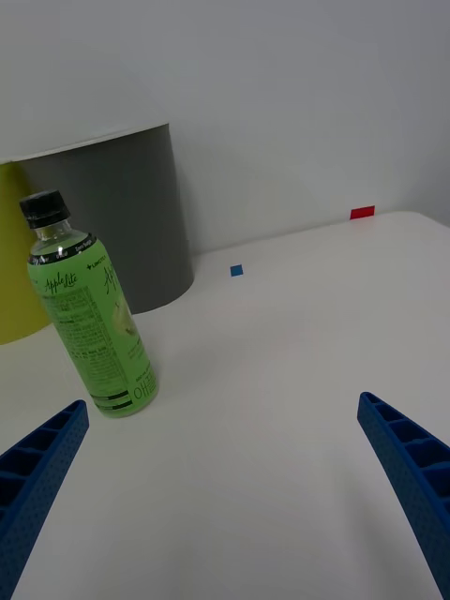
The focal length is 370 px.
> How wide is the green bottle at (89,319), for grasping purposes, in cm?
About 6.1 centimeters, judging by the image.
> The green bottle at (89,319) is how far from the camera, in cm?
Depth: 29.4 centimeters.
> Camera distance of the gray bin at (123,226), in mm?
The depth is 453 millimeters.
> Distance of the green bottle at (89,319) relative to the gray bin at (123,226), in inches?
Somewhere around 7.6 inches.
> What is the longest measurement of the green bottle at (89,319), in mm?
Looks like 206 millimeters.
